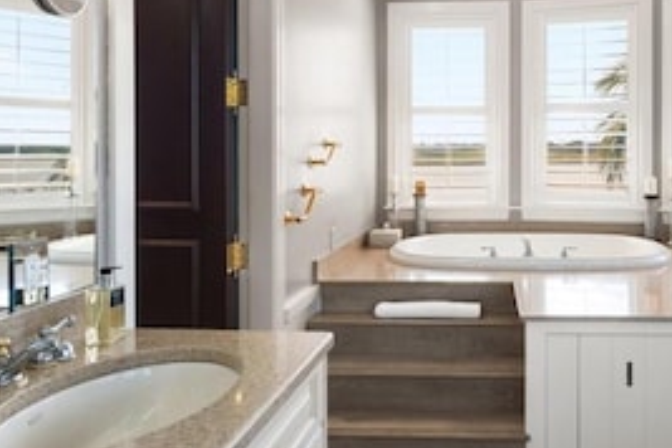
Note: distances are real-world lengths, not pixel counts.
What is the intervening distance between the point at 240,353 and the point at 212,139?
1342 mm

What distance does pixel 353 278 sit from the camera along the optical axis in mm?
3220

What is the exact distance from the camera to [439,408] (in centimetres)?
280

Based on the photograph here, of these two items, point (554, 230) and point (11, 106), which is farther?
point (554, 230)

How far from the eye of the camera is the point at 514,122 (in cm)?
428

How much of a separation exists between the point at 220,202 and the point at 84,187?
106 cm

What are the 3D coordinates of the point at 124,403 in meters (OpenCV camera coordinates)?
(-0.40, 0.35, 1.46)

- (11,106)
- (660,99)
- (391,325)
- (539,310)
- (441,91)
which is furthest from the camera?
(441,91)

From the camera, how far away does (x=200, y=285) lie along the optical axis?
2.70 metres

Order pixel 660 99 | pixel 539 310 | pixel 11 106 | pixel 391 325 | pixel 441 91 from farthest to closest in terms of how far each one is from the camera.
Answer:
pixel 441 91 > pixel 660 99 > pixel 391 325 > pixel 539 310 > pixel 11 106

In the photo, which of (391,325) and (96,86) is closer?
(96,86)

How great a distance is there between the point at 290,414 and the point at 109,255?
1.98 feet

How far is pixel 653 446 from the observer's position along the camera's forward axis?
2.42 metres

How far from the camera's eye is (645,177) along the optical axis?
3870mm

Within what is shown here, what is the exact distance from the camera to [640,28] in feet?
12.3

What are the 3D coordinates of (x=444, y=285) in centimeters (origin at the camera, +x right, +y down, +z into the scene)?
(56, 29, 311)

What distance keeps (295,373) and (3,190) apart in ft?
2.22

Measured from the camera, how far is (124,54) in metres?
1.64

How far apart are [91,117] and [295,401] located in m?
0.79

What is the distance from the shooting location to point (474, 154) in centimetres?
441

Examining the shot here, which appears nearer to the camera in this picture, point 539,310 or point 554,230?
point 539,310

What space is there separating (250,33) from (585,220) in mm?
2658

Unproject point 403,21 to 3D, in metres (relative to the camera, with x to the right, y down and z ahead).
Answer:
(0.52, -1.49, 4.44)
